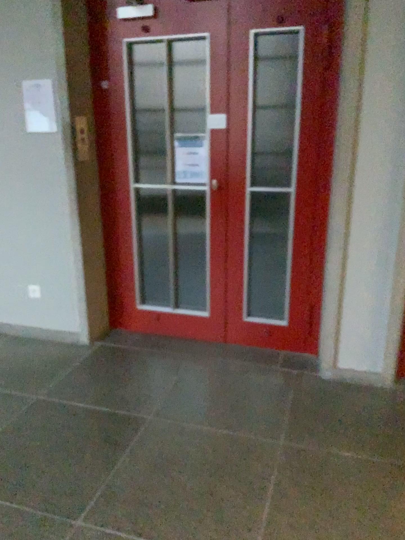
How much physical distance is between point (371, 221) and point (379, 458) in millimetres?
1166

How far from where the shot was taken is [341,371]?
269 cm

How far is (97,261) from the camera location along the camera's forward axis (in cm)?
316

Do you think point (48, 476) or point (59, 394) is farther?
point (59, 394)

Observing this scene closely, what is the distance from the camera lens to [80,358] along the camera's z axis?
9.68ft

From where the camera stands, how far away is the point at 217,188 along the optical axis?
9.40ft

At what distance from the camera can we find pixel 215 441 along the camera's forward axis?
2160mm

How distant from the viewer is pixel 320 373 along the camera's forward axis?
272cm

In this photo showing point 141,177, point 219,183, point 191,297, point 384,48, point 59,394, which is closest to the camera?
point 384,48

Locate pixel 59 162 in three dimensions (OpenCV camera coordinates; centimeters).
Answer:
(-90, -64, 287)

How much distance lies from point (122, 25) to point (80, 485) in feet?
8.28

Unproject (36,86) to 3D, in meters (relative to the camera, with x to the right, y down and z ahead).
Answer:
(-1.01, -1.08, 2.78)

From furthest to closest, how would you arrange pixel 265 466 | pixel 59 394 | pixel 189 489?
pixel 59 394 → pixel 265 466 → pixel 189 489

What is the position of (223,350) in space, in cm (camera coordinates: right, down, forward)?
(15, 58, 306)

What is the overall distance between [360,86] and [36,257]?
228cm

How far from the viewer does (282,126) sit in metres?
2.66

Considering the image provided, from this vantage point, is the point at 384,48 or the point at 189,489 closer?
the point at 189,489

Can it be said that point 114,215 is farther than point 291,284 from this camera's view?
Yes

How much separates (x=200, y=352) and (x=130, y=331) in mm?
578

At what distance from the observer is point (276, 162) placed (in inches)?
107

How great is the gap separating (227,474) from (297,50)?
85.7 inches

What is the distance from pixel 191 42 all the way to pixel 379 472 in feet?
8.02

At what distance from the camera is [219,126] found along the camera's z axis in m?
2.76
